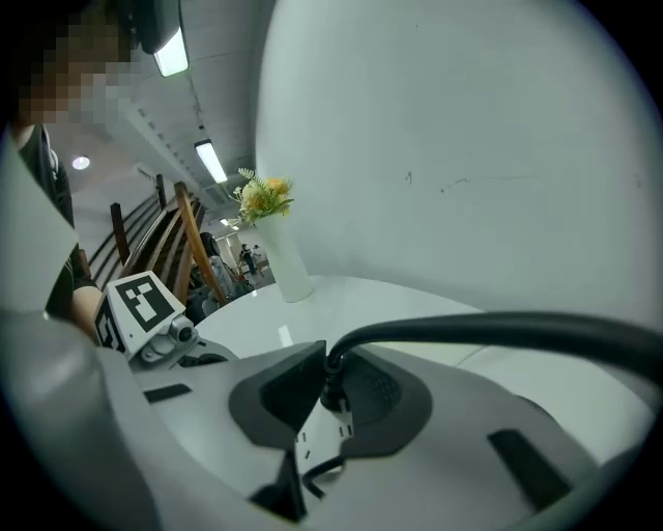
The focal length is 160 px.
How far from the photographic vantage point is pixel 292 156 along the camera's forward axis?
0.692 m

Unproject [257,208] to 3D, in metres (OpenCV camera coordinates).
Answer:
(-0.178, -0.132, 0.336)

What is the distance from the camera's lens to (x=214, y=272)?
2467 millimetres

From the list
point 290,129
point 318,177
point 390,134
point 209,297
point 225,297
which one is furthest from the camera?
point 225,297

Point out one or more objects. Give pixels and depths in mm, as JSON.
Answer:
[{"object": "black plug", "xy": [333, 386], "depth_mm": 102}]

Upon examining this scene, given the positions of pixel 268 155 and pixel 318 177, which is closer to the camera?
pixel 318 177

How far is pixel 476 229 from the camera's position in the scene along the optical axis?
16.9cm

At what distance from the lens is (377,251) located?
39.3cm

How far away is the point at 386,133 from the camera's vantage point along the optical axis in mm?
230

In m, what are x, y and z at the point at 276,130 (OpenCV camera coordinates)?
(-0.361, -0.857, 0.776)

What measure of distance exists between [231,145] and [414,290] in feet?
9.644

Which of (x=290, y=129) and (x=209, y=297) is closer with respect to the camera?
(x=290, y=129)

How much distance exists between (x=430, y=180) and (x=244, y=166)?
3.445 meters

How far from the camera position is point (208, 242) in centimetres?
287.6

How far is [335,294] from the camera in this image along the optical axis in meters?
0.395

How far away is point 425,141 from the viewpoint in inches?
7.10

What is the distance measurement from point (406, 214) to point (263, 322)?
40.9 centimetres

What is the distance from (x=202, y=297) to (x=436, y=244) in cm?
232.1
